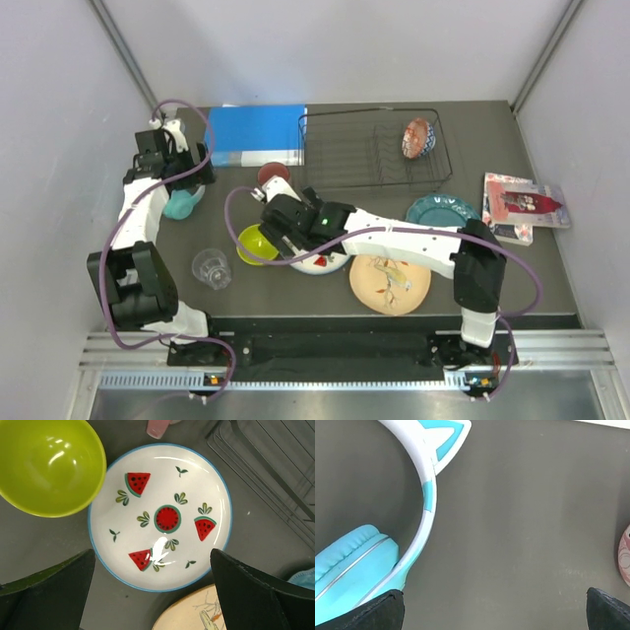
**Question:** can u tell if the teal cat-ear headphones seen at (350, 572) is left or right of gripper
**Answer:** Left

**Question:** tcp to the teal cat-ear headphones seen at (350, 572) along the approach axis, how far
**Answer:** 3.6 cm

